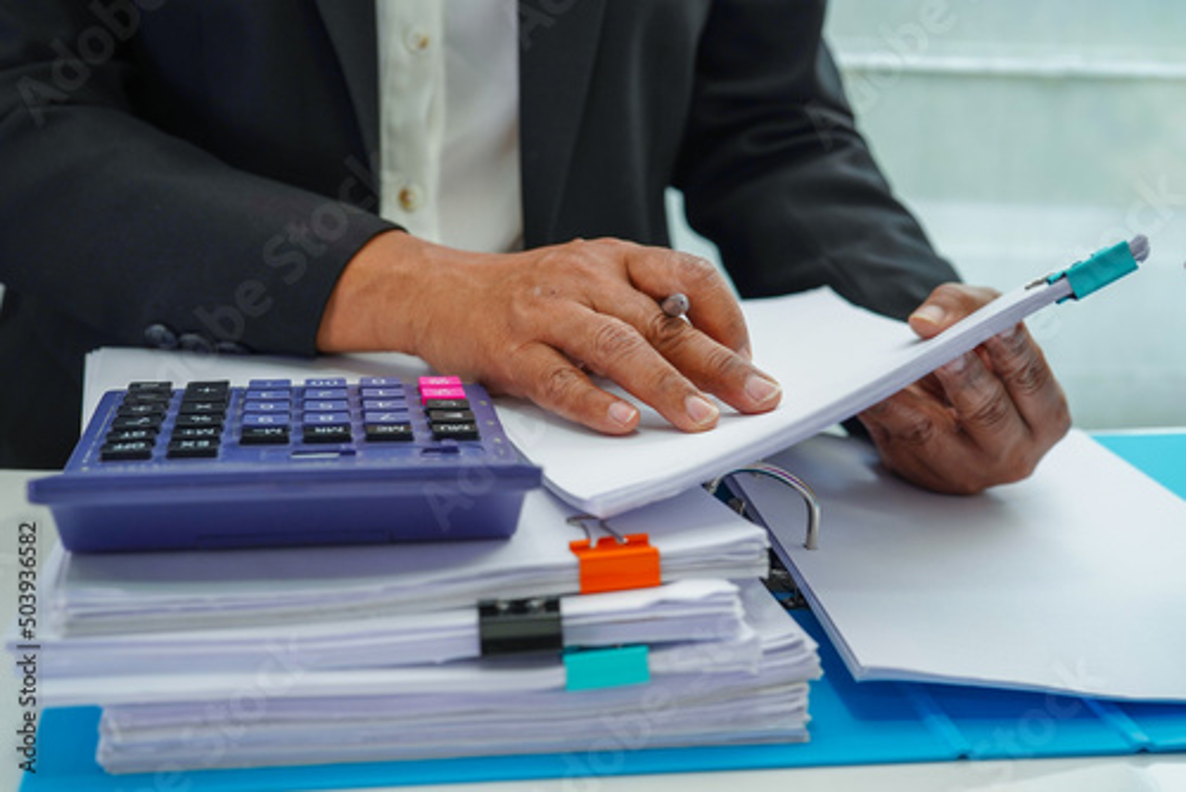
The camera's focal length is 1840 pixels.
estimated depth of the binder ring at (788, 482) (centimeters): 61.9
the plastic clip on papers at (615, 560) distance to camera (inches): 20.9
